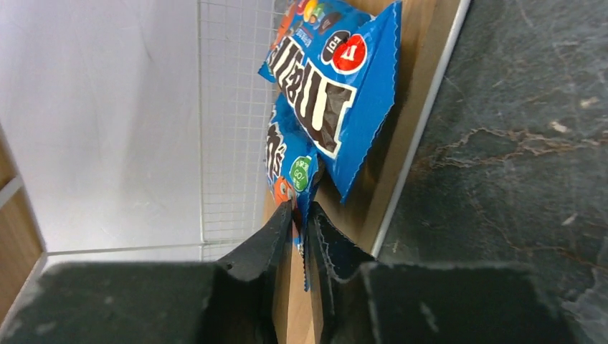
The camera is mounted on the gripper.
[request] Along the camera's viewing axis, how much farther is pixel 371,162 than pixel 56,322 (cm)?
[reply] 10.8
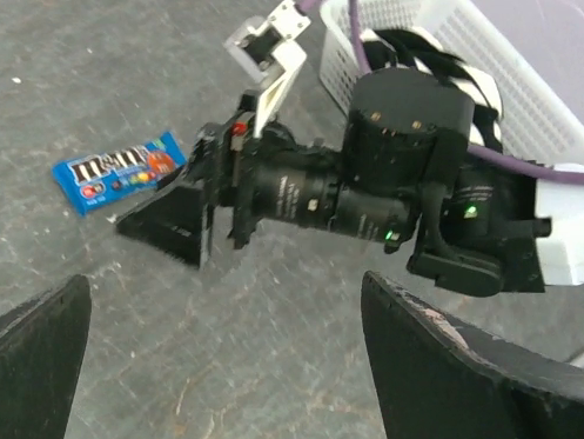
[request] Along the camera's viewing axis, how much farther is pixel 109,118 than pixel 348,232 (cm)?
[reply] 20.4
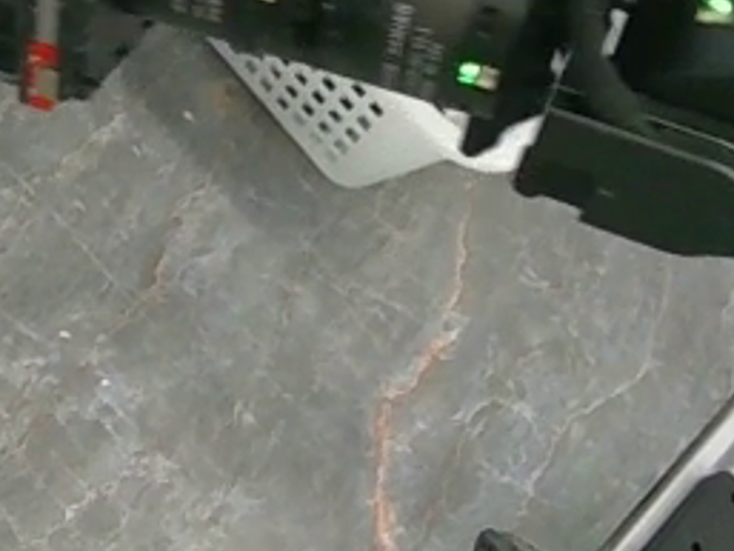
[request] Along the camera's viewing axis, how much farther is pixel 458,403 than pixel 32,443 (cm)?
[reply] 11.0
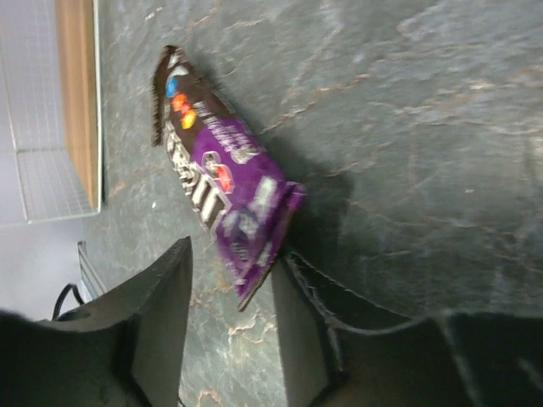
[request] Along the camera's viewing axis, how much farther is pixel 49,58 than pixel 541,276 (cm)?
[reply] 48.6
